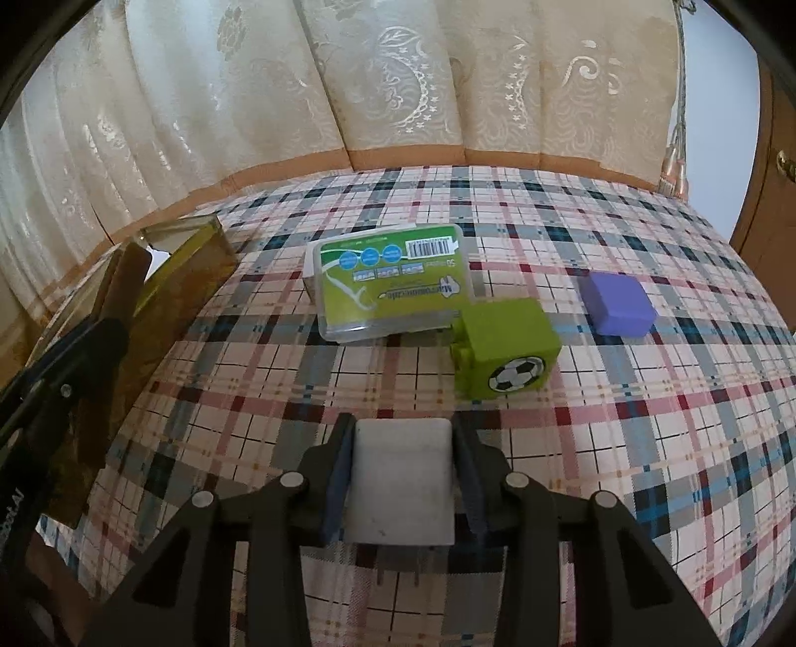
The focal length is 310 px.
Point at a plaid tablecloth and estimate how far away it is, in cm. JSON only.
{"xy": [647, 448], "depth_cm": 10.6}
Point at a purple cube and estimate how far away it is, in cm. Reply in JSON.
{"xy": [620, 304], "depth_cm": 14.1}
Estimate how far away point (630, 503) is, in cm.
9.2
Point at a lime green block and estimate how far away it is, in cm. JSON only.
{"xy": [503, 354], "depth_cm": 11.5}
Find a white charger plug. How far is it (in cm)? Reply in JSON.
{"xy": [401, 485], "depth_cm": 9.8}
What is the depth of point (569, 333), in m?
0.156
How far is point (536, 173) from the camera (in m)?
0.313
